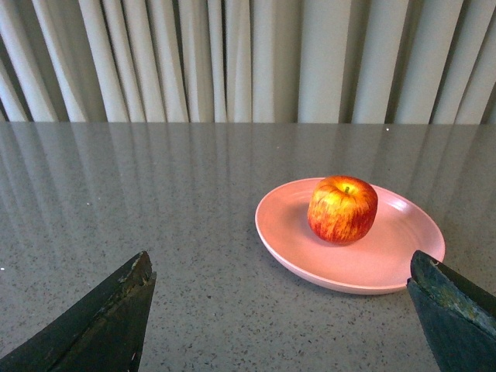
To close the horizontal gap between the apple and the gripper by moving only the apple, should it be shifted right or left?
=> left
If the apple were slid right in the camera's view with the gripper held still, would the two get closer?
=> no
